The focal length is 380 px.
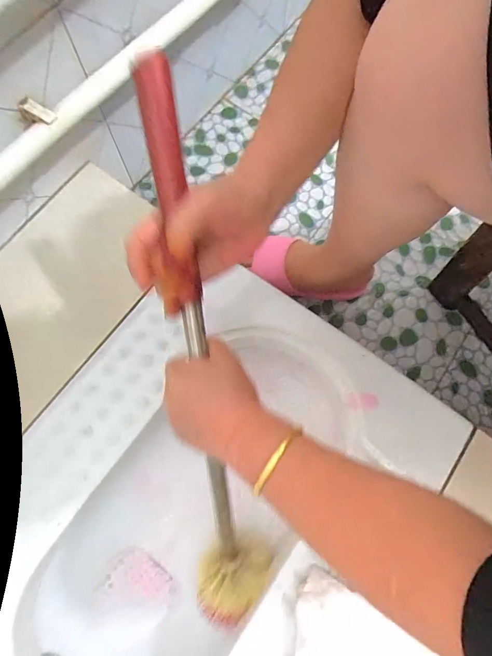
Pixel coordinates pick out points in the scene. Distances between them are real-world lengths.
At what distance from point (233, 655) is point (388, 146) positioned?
50.7 cm

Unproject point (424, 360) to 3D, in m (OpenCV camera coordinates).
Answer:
(0.290, 0.053, 0.617)

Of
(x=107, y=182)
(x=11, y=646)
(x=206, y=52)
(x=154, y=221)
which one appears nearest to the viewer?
(x=154, y=221)

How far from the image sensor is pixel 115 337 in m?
0.468

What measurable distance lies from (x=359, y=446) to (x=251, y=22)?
742 millimetres

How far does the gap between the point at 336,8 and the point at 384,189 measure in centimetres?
14.2

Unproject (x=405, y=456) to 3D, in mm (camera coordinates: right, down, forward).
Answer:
(191, 155, 457)

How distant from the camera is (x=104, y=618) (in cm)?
53.1

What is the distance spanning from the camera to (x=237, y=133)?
0.724m

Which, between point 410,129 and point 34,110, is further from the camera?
point 34,110

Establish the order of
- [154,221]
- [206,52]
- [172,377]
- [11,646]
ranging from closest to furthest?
[154,221] < [172,377] < [11,646] < [206,52]

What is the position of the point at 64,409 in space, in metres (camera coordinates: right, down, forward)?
(-0.212, 0.095, 0.445)

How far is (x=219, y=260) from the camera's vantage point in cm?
32.1

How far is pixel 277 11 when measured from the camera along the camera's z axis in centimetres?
72.9

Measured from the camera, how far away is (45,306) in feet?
1.621

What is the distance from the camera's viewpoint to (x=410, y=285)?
650 mm

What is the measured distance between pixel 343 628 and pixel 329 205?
2.008 feet

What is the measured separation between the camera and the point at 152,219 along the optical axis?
11.73 inches

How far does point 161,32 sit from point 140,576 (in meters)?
0.730

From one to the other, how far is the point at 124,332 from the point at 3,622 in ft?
1.091

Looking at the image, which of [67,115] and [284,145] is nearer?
[284,145]

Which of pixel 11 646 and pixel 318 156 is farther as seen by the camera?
pixel 11 646

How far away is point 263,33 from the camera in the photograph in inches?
29.27
